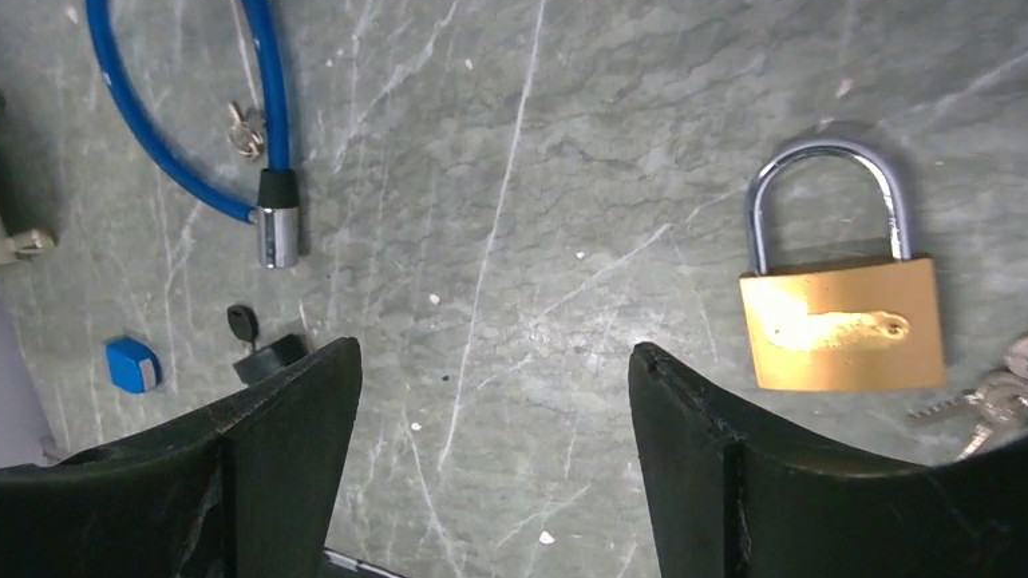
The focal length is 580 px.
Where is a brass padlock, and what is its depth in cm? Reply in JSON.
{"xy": [843, 317], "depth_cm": 22.2}
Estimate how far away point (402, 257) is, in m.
0.34
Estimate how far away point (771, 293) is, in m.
0.23
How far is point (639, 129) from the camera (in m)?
0.25
